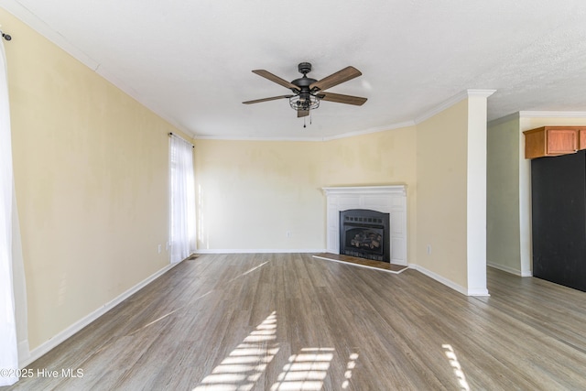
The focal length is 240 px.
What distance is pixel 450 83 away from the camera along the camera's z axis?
2.80m

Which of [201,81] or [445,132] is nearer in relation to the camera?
[201,81]

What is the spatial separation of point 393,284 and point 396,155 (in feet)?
7.64

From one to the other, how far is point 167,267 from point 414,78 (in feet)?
14.6

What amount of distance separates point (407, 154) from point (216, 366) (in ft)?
13.8

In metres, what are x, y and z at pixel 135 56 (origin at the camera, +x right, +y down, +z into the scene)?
(-1.49, -1.31, 2.24)

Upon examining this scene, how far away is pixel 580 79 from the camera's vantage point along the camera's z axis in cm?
268

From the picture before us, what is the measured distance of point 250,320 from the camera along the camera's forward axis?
239cm

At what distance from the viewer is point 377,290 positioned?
10.4 ft

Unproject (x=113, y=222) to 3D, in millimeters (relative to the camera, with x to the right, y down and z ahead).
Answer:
(-2017, 298, 2672)

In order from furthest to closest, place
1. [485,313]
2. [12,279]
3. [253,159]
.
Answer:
[253,159], [485,313], [12,279]

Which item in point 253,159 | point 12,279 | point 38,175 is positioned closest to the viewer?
point 12,279

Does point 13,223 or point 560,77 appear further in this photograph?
point 560,77

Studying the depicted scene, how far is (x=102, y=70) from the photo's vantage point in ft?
8.08

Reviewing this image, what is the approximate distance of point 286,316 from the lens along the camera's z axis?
97.7 inches

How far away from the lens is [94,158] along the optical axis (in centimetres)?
243

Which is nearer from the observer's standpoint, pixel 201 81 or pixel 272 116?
pixel 201 81

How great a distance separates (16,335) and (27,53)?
200cm

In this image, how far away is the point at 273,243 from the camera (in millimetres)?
5324

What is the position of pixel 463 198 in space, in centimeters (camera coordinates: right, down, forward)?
(222, 4, 309)

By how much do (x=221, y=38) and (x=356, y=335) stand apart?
2.81m

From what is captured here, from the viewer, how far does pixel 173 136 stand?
4.13 meters

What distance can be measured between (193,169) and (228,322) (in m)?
3.67
